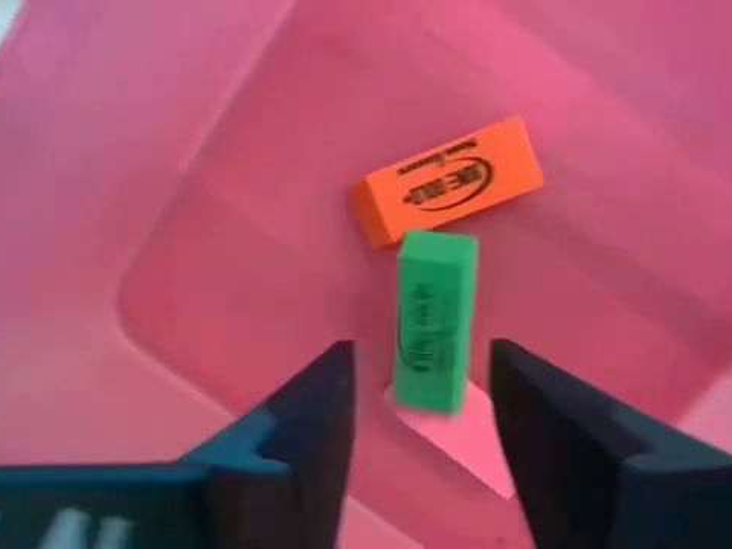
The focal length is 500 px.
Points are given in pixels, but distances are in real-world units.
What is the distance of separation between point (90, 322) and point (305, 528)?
0.130 m

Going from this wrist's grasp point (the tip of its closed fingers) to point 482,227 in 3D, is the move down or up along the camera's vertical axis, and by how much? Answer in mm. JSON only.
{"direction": "up", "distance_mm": 33}

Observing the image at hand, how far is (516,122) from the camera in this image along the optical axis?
13.0 centimetres

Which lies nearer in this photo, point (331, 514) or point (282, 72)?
point (331, 514)

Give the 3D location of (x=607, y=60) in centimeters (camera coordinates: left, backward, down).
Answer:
(-6.7, -13.4, -5.9)

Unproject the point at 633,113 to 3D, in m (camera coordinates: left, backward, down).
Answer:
(-0.075, -0.136, -0.045)

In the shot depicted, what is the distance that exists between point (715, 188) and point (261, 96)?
13.3 cm

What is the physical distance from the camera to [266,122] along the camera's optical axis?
0.146m

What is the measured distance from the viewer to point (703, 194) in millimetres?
137

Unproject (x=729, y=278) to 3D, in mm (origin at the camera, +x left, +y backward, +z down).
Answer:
(-107, -141, 1)

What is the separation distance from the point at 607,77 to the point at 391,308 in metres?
0.090

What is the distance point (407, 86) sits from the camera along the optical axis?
0.140 m

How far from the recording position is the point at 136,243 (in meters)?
0.156

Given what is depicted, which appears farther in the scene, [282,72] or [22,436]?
[22,436]

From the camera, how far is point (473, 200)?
135 millimetres

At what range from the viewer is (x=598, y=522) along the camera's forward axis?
62 millimetres

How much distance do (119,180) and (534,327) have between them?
135mm

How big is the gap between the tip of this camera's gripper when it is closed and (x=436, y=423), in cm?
4.7

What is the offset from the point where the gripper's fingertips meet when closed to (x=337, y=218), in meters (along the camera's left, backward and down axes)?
(0.023, -0.040, -0.036)

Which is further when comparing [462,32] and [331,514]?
[462,32]

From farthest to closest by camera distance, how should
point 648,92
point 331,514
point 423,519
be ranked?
point 423,519 > point 648,92 > point 331,514

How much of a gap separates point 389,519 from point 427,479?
0.020m

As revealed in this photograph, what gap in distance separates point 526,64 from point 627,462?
11.4 cm

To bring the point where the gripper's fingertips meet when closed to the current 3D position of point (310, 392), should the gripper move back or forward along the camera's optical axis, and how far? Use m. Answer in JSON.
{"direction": "back", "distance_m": 0.031}

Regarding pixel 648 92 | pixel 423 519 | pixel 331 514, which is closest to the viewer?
pixel 331 514

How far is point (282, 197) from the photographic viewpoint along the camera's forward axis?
14.9cm

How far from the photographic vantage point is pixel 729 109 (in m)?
0.133
